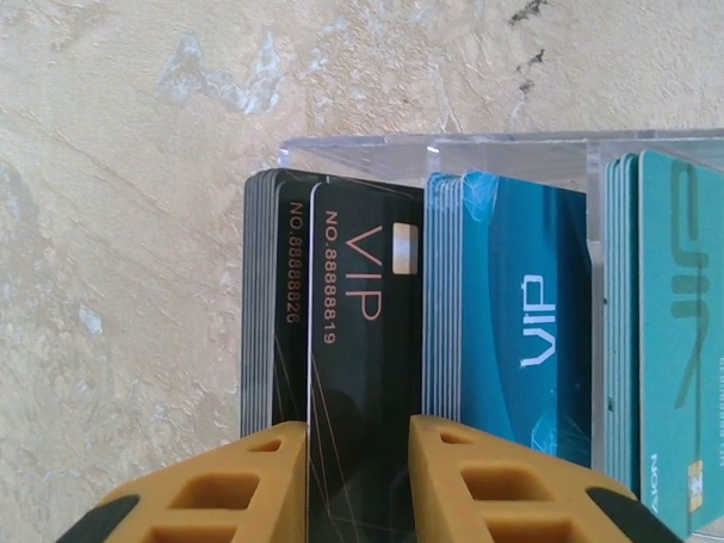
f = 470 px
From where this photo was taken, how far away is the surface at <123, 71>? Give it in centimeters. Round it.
20
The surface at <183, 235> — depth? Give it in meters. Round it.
0.19
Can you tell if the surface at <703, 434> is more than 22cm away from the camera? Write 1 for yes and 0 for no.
0
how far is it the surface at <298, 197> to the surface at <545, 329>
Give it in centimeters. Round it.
6
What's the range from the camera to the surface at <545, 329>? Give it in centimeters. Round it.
11
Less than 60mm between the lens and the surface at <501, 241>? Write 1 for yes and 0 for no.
0
